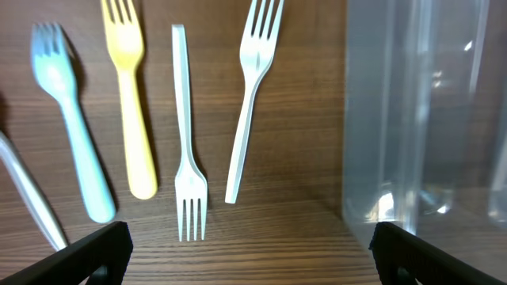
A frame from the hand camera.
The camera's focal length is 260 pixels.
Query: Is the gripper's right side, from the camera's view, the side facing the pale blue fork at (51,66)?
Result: no
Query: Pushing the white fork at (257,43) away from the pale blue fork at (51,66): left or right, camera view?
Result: right
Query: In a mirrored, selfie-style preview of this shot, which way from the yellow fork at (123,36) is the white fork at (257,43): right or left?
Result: left
